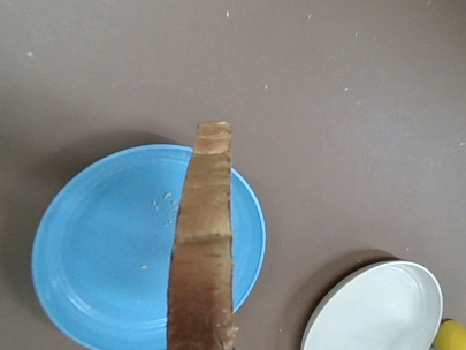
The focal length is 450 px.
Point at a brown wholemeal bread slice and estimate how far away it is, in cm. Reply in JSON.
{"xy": [199, 280], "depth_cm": 11.1}
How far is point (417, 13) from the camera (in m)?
0.421
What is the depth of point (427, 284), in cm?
54.1
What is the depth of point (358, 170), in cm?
46.2
